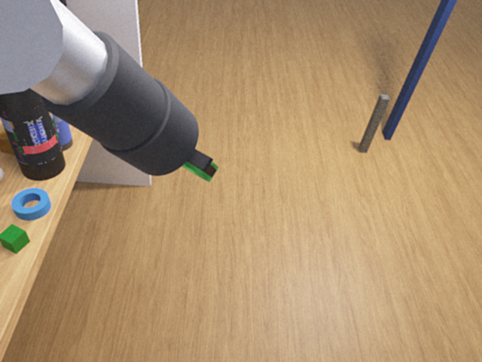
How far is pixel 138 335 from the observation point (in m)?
1.218

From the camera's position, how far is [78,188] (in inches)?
63.13

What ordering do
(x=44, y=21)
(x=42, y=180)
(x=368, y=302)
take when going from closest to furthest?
(x=44, y=21) → (x=42, y=180) → (x=368, y=302)

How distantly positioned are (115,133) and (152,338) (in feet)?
3.477

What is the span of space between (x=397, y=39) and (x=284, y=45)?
2.935ft

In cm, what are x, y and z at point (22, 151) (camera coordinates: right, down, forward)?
(-36.6, -5.0, 66.8)

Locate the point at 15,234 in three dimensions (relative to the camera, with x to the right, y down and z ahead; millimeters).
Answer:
(-340, 81, 603)

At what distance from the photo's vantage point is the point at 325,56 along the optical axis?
260.5 centimetres

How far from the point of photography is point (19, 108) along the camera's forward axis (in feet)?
2.002

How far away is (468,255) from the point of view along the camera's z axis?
5.149ft

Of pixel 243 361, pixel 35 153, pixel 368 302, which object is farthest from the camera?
pixel 368 302

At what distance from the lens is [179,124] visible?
0.348 m

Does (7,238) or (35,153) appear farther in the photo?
(35,153)

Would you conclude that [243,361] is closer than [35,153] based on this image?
No

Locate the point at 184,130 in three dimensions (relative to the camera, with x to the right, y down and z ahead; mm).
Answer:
(-51, -44, 355)

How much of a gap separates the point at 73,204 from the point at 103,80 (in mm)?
1394

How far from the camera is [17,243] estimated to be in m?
0.604

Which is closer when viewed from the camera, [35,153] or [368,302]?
[35,153]

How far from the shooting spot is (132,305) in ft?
4.204

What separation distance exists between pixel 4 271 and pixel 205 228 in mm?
963

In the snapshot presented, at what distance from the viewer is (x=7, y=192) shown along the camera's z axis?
69.2 cm

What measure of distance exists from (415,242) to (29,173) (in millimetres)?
1407

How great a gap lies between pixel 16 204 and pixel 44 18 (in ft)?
1.753
